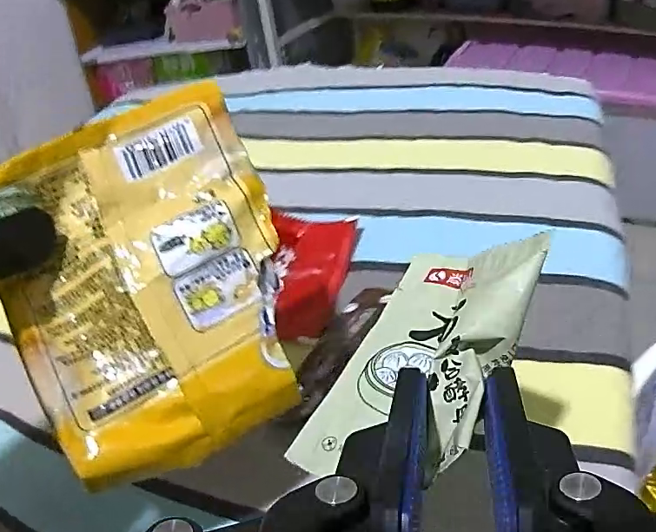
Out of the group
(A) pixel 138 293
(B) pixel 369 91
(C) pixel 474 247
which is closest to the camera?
(A) pixel 138 293

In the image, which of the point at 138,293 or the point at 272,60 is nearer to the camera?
the point at 138,293

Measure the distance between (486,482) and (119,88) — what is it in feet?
5.294

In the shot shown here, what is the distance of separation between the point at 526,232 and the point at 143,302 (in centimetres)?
22.1

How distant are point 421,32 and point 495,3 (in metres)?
0.238

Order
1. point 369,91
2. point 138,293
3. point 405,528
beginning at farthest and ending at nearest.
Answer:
point 369,91 → point 138,293 → point 405,528

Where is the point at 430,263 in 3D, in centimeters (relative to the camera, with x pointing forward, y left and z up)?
(16.5, -3.2, 0.1)

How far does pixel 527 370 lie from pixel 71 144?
0.686 feet

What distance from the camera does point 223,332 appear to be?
171 mm

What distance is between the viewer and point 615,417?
0.194 m

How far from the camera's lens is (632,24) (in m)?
0.940

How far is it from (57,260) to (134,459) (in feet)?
0.221

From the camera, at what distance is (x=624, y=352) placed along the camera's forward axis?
0.721 ft

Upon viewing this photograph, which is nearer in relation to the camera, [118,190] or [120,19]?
[118,190]

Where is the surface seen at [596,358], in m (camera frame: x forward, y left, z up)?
(0.218, -0.120, -0.044)

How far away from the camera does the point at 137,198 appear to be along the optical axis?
0.177 m

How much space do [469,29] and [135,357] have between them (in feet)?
4.182

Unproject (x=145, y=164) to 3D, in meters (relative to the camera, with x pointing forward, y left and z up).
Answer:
(0.181, 0.066, 0.035)

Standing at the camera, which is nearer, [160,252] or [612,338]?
[160,252]

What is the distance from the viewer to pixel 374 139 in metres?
0.422

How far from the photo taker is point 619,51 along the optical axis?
0.994 m

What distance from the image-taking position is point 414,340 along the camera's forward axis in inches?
5.83

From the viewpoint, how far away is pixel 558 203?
12.23 inches
